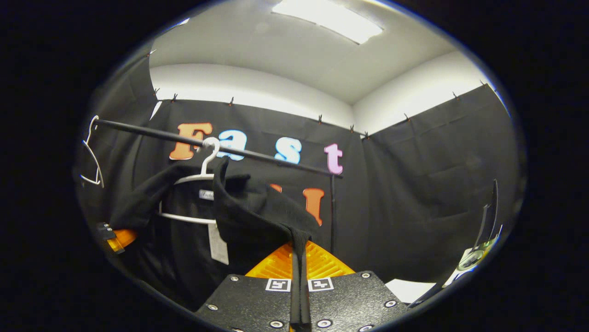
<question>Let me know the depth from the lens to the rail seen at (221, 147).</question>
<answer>approx. 31.1 cm</answer>
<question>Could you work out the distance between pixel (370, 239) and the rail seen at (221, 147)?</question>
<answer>approx. 142.3 cm</answer>
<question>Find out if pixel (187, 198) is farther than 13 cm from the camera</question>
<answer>yes</answer>
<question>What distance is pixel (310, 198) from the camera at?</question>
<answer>approx. 107.4 cm</answer>
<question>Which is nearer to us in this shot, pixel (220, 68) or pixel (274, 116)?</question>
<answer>pixel (274, 116)</answer>
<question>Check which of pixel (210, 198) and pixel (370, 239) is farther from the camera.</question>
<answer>pixel (370, 239)</answer>
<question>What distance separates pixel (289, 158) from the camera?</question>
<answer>approx. 112.4 cm</answer>
